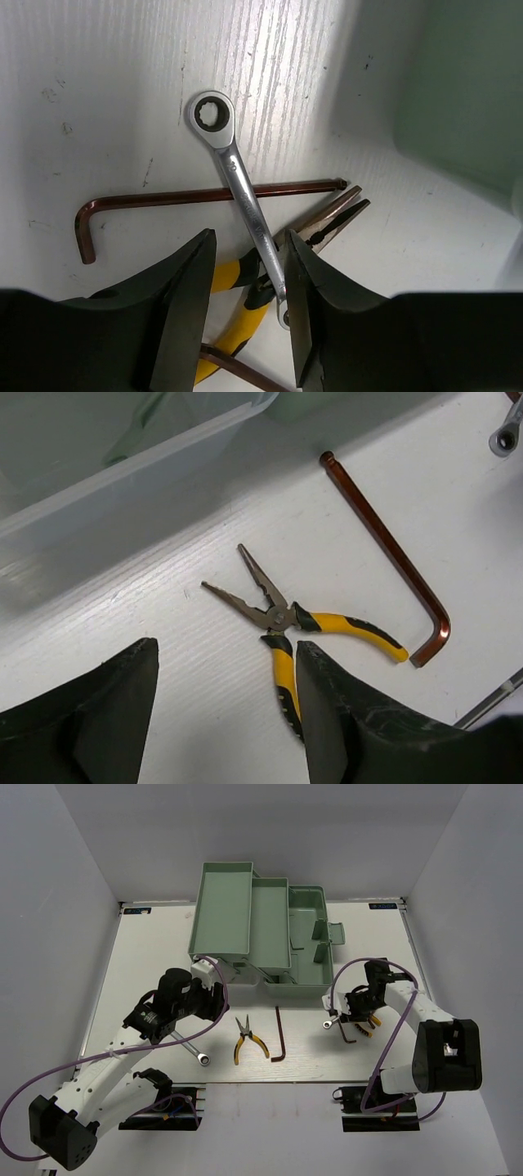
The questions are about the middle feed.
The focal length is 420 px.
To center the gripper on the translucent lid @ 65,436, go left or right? Left.
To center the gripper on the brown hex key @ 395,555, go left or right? Right.
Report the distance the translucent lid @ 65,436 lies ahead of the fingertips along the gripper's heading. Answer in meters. 0.185 meters.
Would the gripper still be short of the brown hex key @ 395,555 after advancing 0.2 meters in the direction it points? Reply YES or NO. NO.
